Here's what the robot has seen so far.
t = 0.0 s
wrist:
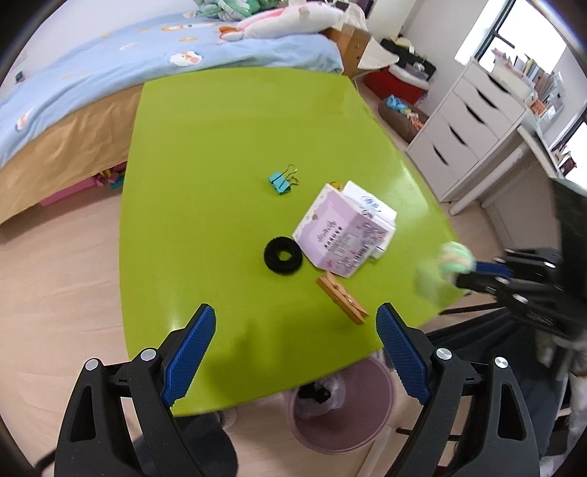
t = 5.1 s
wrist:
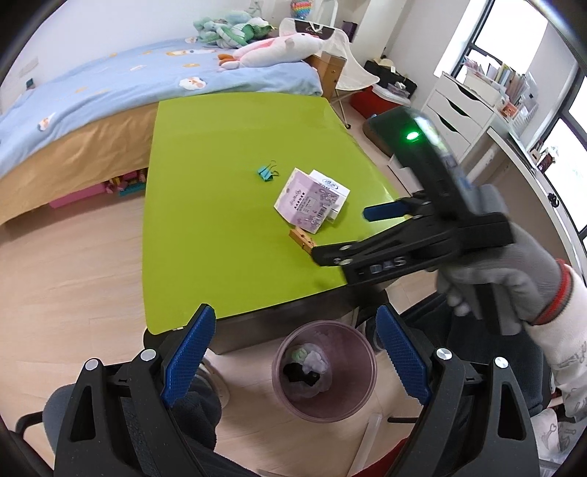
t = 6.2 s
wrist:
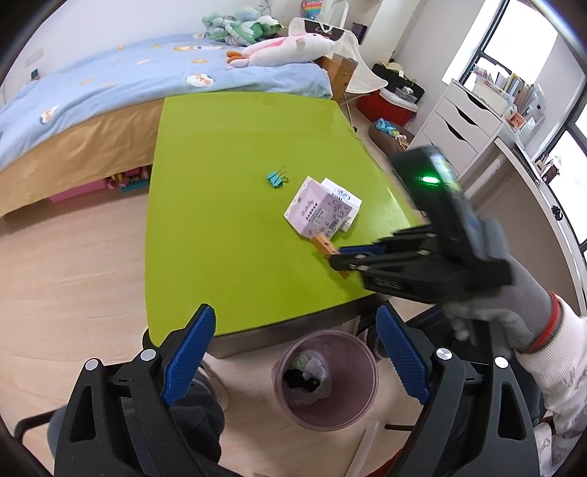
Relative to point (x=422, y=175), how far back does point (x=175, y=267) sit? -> By about 4.7 inches.
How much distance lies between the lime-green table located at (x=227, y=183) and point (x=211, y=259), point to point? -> Somewhere around 5.1 inches.
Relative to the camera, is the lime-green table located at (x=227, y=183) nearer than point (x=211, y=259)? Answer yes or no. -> no
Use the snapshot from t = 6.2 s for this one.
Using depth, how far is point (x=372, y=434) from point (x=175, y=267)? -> I'd say 26.3 inches.
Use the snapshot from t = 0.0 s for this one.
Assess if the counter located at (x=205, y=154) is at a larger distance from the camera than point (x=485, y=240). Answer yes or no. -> no
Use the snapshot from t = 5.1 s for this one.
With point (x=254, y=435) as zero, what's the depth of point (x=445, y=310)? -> Close to -3.4 inches.
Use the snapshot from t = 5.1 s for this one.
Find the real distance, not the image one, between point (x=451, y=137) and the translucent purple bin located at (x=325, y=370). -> 43.0 inches or so.
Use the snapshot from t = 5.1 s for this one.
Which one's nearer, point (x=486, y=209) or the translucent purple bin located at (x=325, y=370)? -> I'd say point (x=486, y=209).
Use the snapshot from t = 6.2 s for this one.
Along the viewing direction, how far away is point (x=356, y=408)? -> Roughly 14.6 inches.
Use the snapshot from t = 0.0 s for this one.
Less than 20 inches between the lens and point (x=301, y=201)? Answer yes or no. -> yes
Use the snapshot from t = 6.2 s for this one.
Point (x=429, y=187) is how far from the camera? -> It's about 4.5 inches away.
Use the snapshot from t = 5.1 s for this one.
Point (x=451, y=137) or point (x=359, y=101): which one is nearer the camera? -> Point (x=451, y=137) sits closer.
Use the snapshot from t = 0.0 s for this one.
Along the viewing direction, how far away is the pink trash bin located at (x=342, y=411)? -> It's roughly 17.2 inches from the lens.
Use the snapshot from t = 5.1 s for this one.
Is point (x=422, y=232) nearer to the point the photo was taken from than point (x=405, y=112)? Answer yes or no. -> no
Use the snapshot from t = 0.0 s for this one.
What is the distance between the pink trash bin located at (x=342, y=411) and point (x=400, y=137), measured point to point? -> About 53.1 inches.
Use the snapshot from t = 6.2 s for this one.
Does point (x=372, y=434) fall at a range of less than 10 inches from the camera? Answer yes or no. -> no
